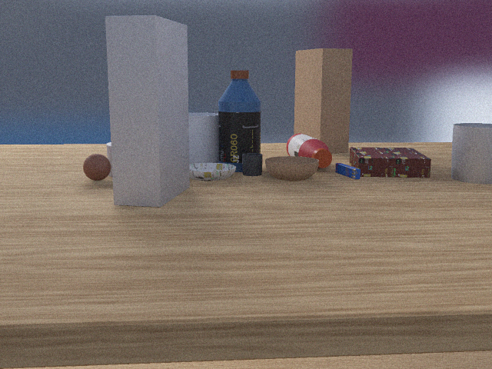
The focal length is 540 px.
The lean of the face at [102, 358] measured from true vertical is 0 deg.
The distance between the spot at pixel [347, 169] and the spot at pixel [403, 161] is 8.6 centimetres.
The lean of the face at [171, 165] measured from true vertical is 0 deg.
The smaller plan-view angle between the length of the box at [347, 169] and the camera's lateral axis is 72 deg.
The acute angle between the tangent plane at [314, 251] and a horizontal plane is 0 deg.
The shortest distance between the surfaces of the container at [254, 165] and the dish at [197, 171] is 1.5 centimetres.
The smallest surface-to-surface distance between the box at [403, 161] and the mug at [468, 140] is 3.1 centimetres.
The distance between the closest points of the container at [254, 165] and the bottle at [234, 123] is 0.8 centimetres.
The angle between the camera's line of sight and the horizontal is 11 deg.
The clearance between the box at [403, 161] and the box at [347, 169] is 0.9 centimetres.
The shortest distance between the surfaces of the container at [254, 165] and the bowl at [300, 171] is 1.0 centimetres.
